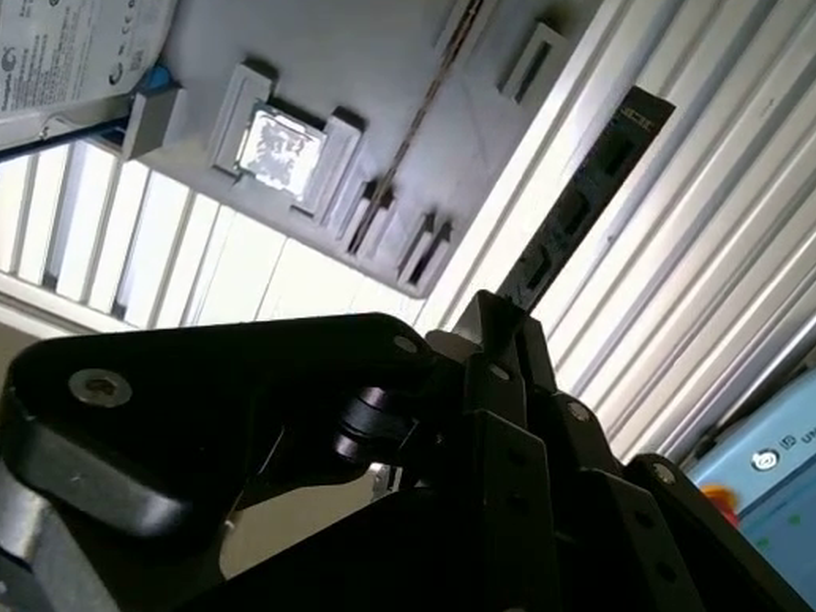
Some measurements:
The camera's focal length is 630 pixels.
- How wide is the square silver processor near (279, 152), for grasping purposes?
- Close to 1.4 inches.
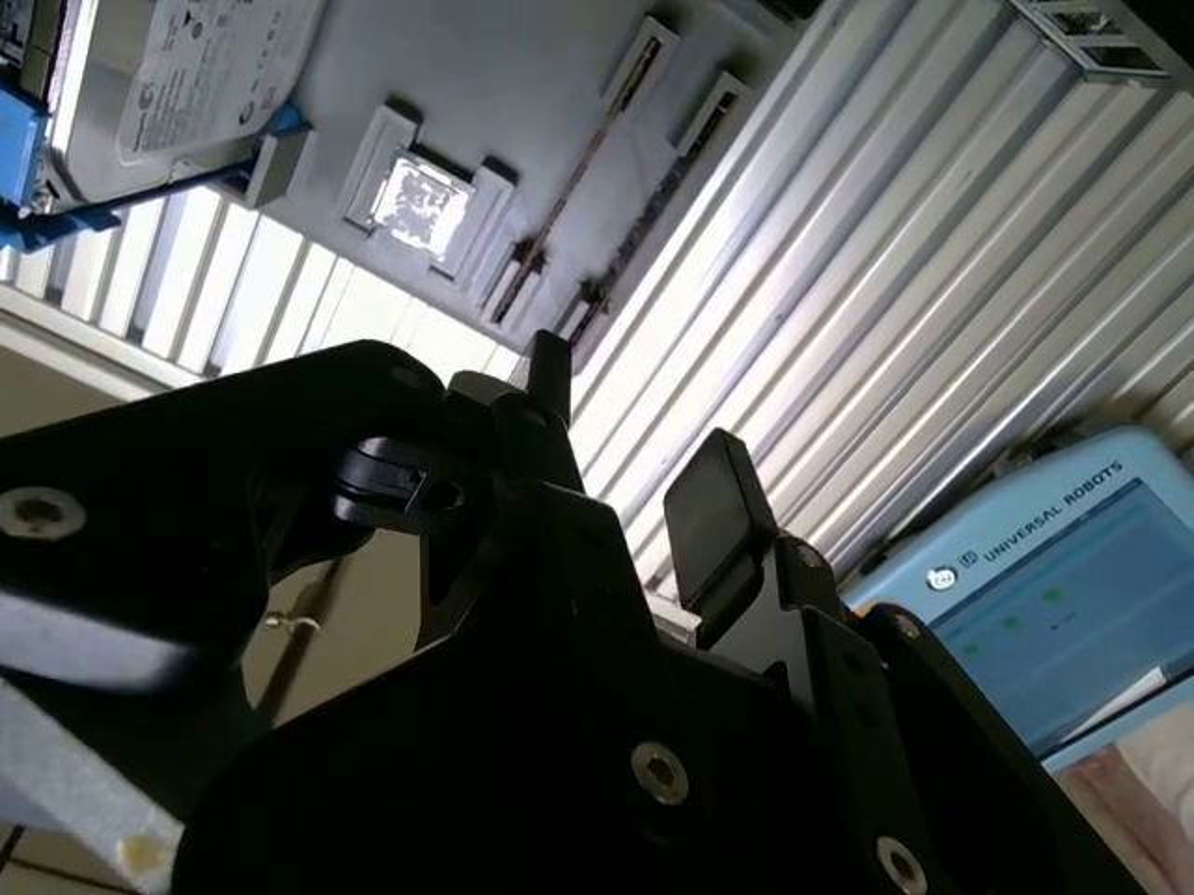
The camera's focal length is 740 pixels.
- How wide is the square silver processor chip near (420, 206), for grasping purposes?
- Close to 1.4 inches.
